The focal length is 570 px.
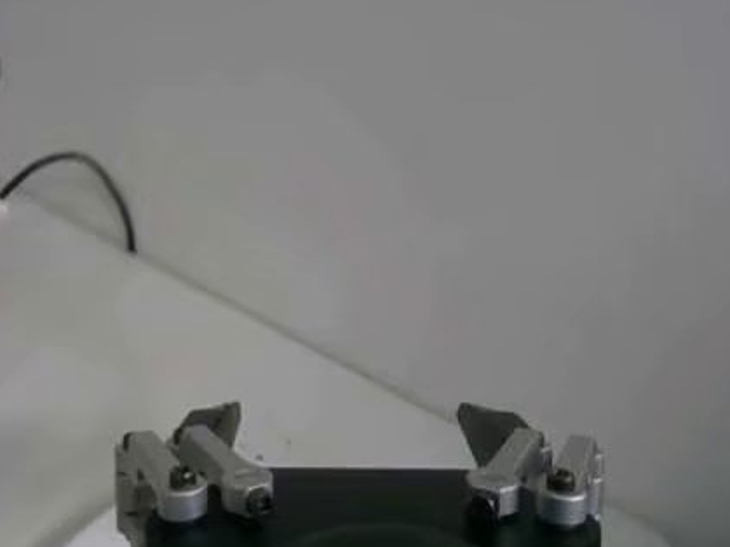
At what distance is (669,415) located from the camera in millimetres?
470

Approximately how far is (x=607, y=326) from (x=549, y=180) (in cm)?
12.4

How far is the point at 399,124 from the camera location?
1.461 ft

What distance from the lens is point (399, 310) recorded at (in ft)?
1.66

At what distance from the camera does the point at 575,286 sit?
45.0cm

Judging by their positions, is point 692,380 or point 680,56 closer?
point 680,56

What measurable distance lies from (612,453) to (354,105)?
370 millimetres

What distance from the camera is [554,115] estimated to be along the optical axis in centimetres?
41.0

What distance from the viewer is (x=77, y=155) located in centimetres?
56.4

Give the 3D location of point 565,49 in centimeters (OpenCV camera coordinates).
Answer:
(13.3, -14.9, 39.1)

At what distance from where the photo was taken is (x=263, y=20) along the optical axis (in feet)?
1.45

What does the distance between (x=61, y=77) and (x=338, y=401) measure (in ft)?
1.38

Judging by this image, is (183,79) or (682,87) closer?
(682,87)

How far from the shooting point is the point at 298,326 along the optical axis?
552 millimetres

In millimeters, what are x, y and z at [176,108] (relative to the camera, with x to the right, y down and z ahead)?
(-170, -148, 503)

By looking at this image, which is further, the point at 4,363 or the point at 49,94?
the point at 49,94

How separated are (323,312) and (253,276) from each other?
0.254 feet

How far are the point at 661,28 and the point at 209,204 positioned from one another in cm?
37.7

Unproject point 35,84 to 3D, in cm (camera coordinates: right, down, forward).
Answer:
(-34.1, -19.5, 56.6)

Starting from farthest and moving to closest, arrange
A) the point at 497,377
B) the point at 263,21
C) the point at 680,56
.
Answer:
the point at 497,377, the point at 263,21, the point at 680,56

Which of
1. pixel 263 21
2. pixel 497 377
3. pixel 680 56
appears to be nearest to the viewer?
pixel 680 56

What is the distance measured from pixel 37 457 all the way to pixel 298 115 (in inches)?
12.39

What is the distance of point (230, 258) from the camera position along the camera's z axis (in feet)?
1.80
